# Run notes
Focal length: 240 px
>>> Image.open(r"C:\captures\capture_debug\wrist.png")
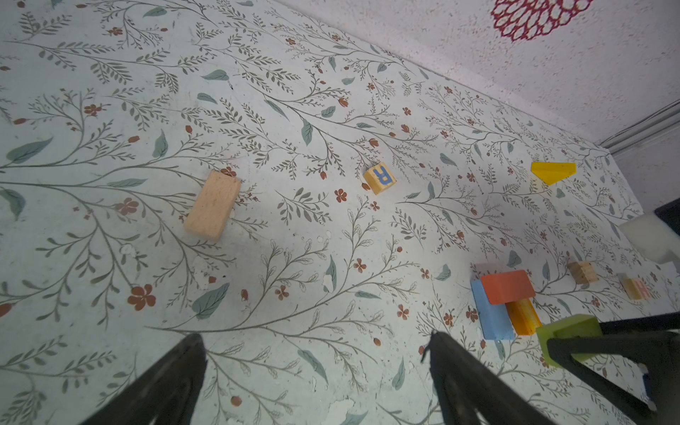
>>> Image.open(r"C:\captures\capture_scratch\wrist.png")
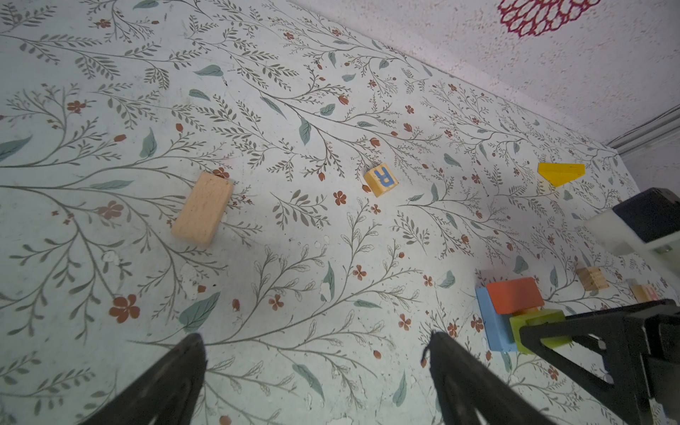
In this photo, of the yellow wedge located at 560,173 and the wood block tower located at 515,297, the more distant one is the yellow wedge.
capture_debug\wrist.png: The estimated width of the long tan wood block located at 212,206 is 3.2 cm.
